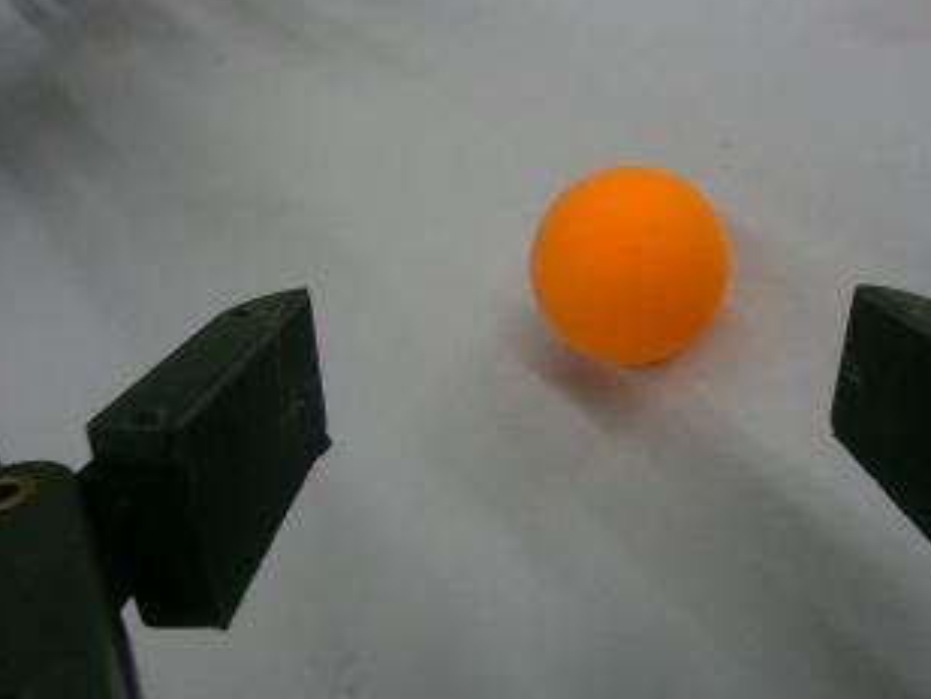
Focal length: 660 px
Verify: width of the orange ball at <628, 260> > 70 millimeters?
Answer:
no
